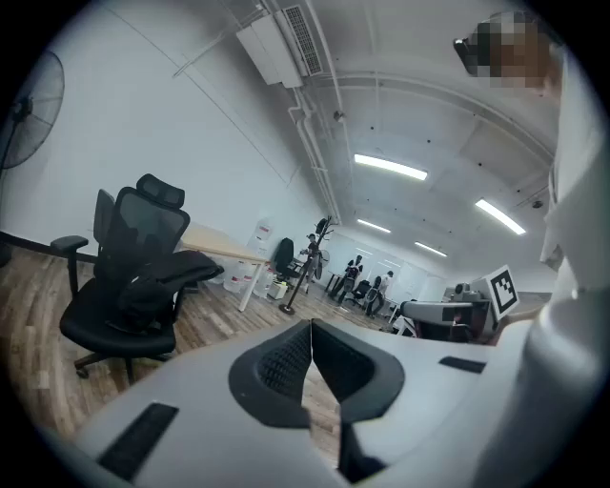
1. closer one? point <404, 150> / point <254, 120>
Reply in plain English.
In this photo, of point <404, 150> and point <254, 120>, the one closer to the camera is point <254, 120>.
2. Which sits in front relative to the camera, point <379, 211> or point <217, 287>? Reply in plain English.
Out of point <379, 211> and point <217, 287>, closest to the camera is point <217, 287>.
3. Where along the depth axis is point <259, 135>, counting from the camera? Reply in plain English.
In camera coordinates, point <259, 135> has a depth of 1.84m.
